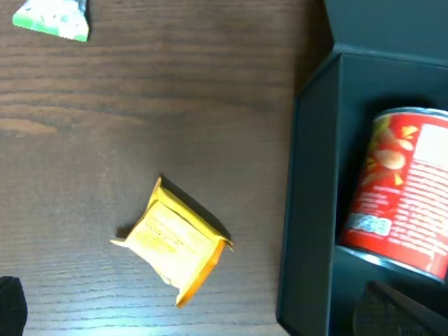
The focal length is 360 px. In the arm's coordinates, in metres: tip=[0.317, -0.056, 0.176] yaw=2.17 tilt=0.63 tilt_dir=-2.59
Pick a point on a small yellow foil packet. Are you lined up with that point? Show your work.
Small yellow foil packet: at (171, 237)
Where the gripper would land if it went straight down: (177, 257)
Error right in the picture ≈ -0.005 m
Error up in the picture ≈ 0.014 m
Picture right, in the arm's axes = (cos(yaw), sin(yaw)) = (cos(2.17), sin(2.17)) = (-0.564, 0.826)
Picture up, in the arm's axes = (-sin(yaw), cos(yaw)) = (-0.826, -0.564)
Move = error right × picture right + error up × picture up = -0.005 × (-0.564, 0.826) + 0.014 × (-0.826, -0.564) = (-0.009, -0.012) m
Target = tip + move = (0.317, -0.056) + (-0.009, -0.012) = (0.308, -0.068) m
Length of the move = √((-0.009)² + (-0.012)²) = 0.015 m
Lined up (within 0.02 m)? 0.015 < 0.02, so yes
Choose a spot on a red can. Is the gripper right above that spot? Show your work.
Red can: at (427, 142)
Where the gripper would land if it went straight down: (177, 257)
Error right in the picture ≈ 0.157 m
Error up in the picture ≈ 0.076 m
Picture right, in the arm's axes = (cos(yaw), sin(yaw)) = (cos(2.17), sin(2.17)) = (-0.564, 0.826)
Picture up, in the arm's axes = (-sin(yaw), cos(yaw)) = (-0.826, -0.564)
Move = error right × picture right + error up × picture up = 0.157 × (-0.564, 0.826) + 0.076 × (-0.826, -0.564) = (-0.151, 0.087) m
Target = tip + move = (0.317, -0.056) + (-0.151, 0.087) = (0.166, 0.031) m
Length of the move = √((-0.151)² + 0.087²) = 0.174 m
Lined up (within 0.02 m)? 0.174 ≥ 0.02, so no
